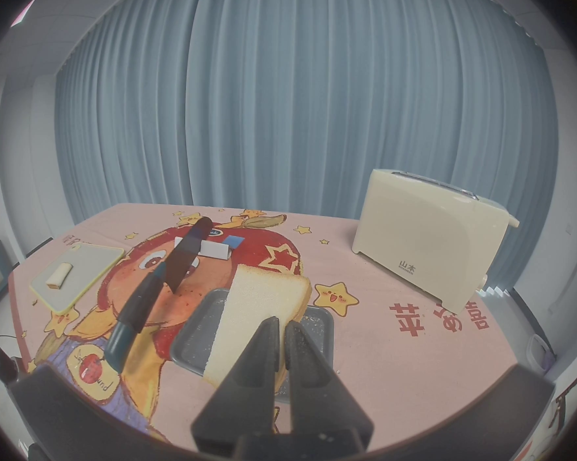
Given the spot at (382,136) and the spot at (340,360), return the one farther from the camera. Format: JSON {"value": "spot at (382,136)"}
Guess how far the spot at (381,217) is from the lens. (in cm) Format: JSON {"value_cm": 25.9}
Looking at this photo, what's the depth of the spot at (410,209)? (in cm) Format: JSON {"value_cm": 21.7}
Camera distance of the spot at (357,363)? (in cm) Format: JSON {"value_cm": 13.9}
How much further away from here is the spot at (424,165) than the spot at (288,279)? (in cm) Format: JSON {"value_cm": 67.6}
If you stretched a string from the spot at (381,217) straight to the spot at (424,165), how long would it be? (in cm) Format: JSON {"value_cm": 87.2}
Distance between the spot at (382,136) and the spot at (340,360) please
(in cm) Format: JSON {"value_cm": 98.1}
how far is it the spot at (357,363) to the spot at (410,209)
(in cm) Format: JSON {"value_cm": 21.0}
